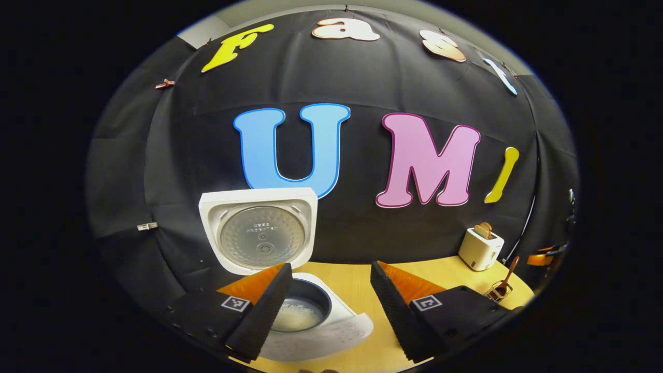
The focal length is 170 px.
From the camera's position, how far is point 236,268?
0.305 meters

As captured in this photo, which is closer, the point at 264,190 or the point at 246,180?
the point at 264,190

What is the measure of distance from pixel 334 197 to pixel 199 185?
512 mm

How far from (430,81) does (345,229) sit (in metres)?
0.612

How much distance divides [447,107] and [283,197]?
1.765 ft

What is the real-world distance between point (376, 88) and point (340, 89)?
3.96 inches

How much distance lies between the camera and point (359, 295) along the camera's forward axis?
461 mm

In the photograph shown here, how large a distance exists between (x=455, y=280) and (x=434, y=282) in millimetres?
99

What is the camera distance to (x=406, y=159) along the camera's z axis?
16.56 inches

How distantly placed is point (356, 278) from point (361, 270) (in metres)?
0.053

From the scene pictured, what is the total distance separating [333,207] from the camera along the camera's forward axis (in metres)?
0.493

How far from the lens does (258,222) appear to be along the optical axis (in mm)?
307

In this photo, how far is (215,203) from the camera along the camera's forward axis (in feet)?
0.804

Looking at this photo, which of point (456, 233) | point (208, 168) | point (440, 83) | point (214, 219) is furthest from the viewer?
point (456, 233)

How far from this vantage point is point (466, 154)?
0.389 meters

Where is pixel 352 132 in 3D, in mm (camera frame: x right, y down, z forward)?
(58, -171, 409)

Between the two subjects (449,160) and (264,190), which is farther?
(449,160)

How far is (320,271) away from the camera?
595mm

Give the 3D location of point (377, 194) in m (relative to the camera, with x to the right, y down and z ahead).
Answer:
(0.136, 0.015, 0.469)

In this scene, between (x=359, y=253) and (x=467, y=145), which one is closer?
(x=467, y=145)

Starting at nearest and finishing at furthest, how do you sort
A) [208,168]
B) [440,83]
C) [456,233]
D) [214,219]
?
[214,219] → [440,83] → [208,168] → [456,233]

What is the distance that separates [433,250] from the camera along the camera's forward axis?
560 mm

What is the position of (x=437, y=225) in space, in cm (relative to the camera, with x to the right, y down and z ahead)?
(39.0, 14.8, 50.5)
